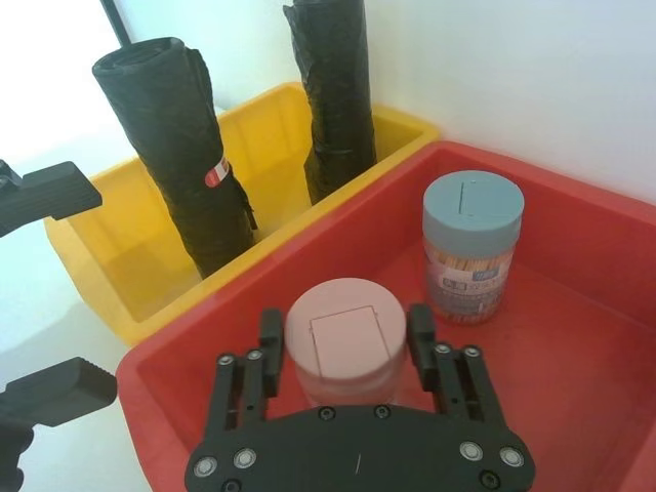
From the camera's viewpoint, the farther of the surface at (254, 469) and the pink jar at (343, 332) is the pink jar at (343, 332).
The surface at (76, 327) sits 29.4 centimetres from the camera.
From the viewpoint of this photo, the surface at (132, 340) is 19.0 centimetres away.
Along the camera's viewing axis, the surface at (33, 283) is 33.4 centimetres out.
